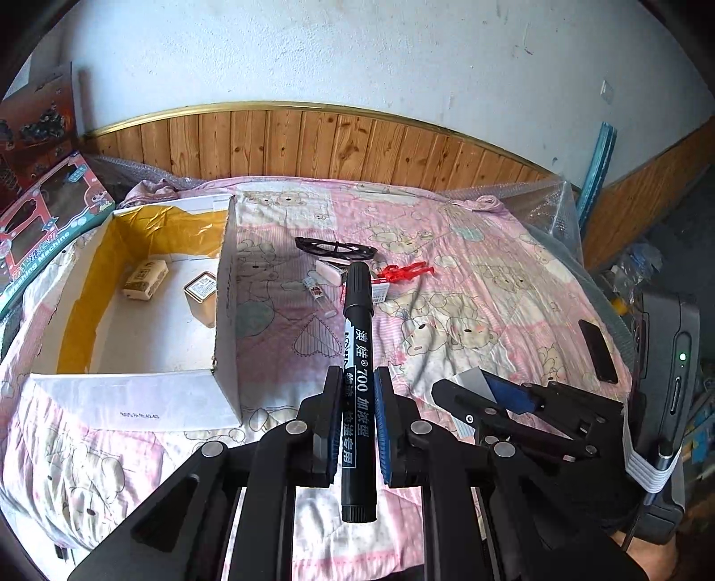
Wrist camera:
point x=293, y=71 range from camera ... 19 in.
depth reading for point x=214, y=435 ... 10 in.
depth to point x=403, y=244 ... 22 in.
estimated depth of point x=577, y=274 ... 27 in.
